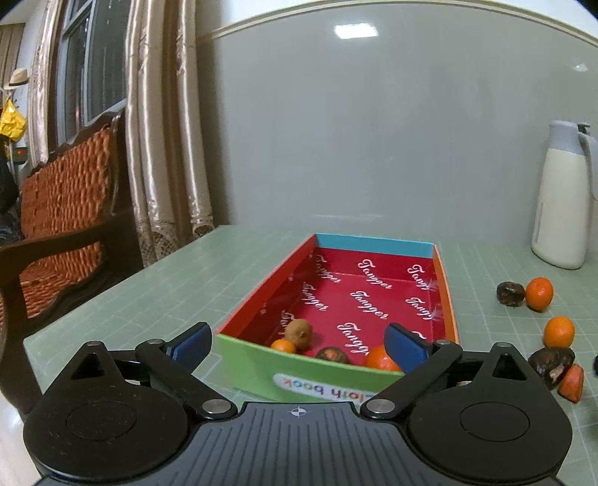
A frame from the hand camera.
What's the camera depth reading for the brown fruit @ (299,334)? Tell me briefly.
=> Maybe 23.7 cm.
